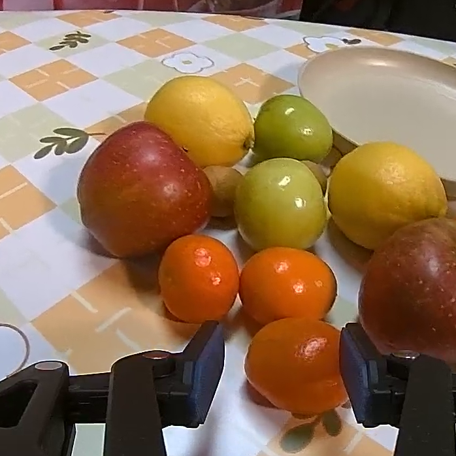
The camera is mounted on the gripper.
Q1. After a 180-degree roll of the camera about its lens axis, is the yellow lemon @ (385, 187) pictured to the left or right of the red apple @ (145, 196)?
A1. Left.

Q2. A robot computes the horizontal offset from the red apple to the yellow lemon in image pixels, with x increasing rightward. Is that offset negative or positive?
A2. Positive.

